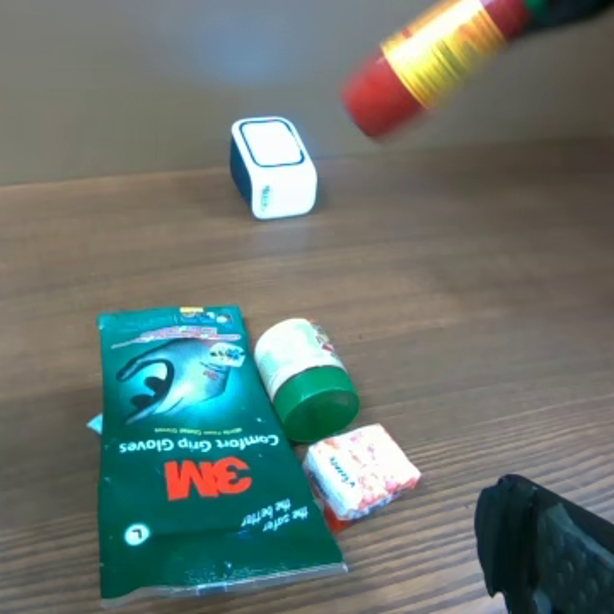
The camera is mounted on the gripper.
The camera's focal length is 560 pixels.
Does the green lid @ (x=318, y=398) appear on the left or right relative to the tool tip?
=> Right
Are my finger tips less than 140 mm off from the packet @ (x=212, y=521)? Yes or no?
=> No
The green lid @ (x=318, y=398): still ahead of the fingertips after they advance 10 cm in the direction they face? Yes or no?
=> Yes
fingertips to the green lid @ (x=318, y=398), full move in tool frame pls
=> 68 mm right, 172 mm down and 275 mm forward
